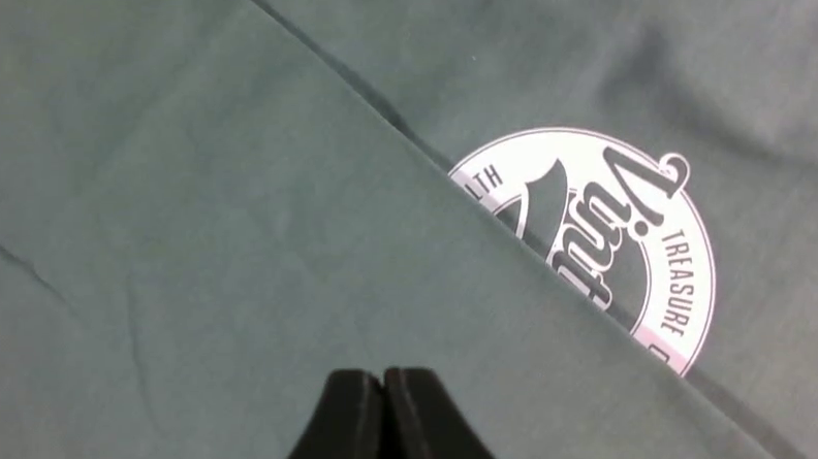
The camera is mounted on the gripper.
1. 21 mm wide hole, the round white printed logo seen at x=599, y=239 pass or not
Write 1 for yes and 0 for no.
0
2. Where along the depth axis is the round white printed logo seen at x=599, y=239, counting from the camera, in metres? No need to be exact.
0.26
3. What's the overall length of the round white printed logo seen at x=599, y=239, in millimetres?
68
